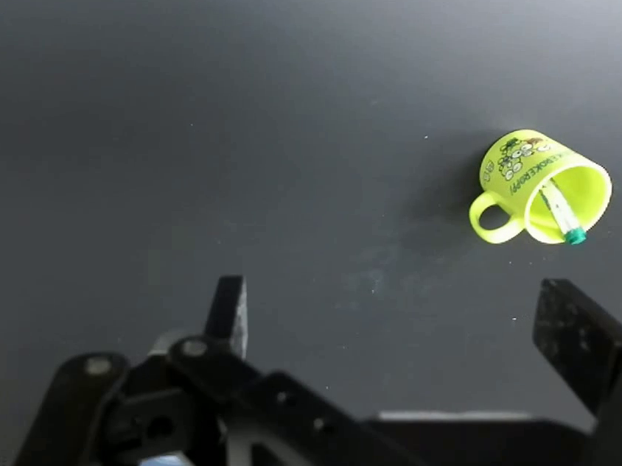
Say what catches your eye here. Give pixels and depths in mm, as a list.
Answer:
- marker (564,212): 535 mm
- mug (514,161): 549 mm

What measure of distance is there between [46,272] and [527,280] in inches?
22.37

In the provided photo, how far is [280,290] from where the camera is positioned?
62.3 centimetres

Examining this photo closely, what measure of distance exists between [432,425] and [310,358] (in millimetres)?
606

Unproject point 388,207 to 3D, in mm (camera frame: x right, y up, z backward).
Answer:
(85, 28, -598)

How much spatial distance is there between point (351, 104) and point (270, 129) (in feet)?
0.275

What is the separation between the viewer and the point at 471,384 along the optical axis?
0.776m

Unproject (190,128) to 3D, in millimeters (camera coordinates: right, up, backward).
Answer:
(-114, 99, -507)

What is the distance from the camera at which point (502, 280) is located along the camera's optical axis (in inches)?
27.10

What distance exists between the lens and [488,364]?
76.4 cm

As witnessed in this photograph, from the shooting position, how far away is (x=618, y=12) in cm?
54.4

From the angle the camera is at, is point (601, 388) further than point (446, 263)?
No

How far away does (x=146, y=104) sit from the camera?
1.595 feet

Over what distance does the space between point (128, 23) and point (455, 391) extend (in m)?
0.630

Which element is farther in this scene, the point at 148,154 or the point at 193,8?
the point at 148,154

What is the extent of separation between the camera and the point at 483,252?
0.659 m

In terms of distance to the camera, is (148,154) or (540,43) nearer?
(148,154)

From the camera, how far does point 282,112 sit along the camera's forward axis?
1.701ft
